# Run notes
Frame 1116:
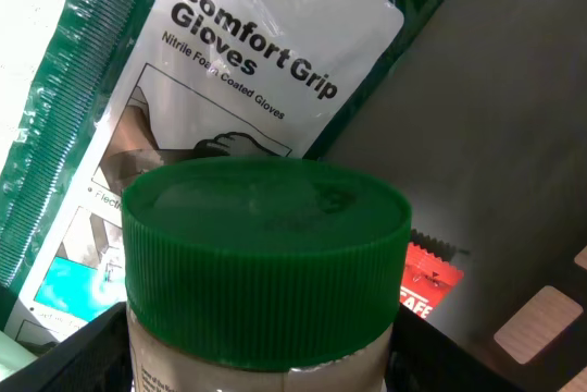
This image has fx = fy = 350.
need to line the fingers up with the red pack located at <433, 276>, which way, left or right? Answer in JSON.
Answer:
{"result": "right"}
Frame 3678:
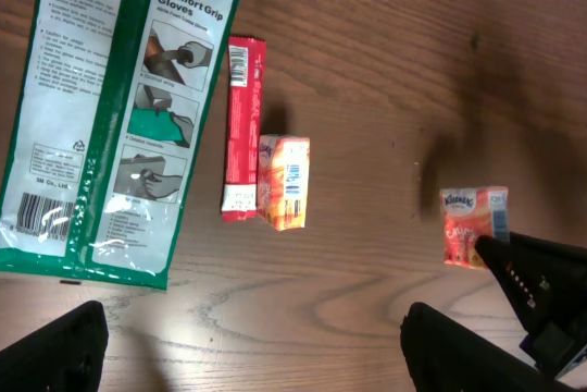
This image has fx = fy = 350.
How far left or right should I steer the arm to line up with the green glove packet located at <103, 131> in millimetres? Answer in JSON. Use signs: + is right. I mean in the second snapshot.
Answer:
{"right_mm": -111}
